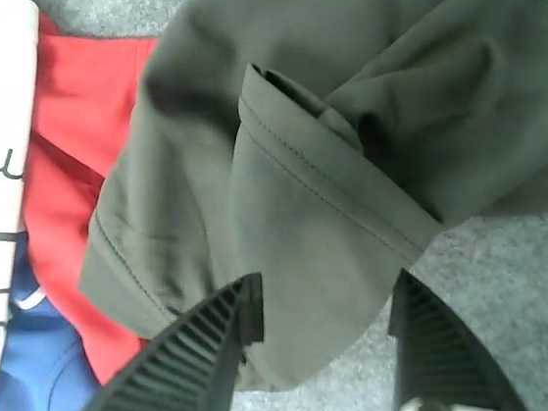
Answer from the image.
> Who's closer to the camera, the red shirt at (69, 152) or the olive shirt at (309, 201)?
the olive shirt
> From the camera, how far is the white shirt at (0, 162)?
189 millimeters
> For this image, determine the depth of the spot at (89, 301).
191 millimeters
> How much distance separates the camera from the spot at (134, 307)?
185 millimeters
